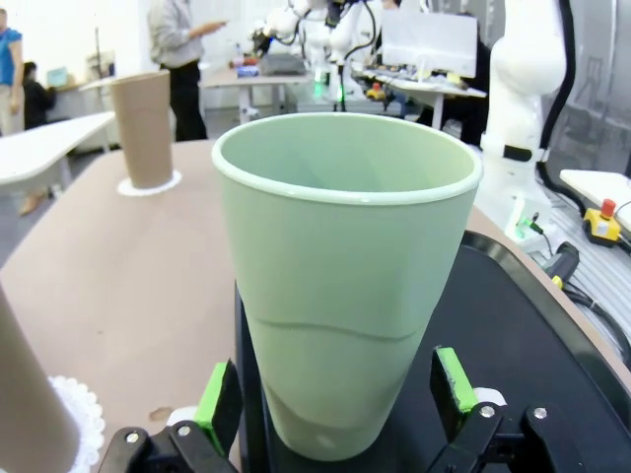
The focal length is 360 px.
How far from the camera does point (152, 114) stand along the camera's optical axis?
16.45 inches

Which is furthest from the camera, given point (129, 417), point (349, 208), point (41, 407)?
point (129, 417)

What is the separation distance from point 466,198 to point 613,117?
141.62 inches

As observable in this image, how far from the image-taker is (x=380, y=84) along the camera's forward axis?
6.475 ft

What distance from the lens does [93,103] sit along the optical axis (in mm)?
2839

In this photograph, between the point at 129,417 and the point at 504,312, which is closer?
the point at 129,417

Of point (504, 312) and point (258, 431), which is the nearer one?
point (258, 431)

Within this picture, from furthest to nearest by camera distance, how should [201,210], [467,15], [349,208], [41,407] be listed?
[467,15] > [201,210] > [41,407] > [349,208]

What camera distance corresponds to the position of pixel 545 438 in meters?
0.072

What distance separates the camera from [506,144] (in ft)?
1.834

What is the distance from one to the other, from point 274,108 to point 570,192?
2990mm

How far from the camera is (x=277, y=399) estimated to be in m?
0.144

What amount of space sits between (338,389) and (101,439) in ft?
0.528

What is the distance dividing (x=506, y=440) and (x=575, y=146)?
12.582ft

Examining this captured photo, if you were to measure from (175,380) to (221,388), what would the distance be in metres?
0.132

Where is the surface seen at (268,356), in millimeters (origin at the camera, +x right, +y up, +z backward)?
(-17, -40, -123)

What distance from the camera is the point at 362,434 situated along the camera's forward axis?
153mm

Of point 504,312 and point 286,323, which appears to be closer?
point 286,323

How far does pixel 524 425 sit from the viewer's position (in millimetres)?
82

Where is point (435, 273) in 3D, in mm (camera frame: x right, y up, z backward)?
(30, -8, -87)

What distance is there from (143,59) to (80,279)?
11.332 feet

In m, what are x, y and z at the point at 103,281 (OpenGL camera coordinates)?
(-0.200, -0.036, -0.296)

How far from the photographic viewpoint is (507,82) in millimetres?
515
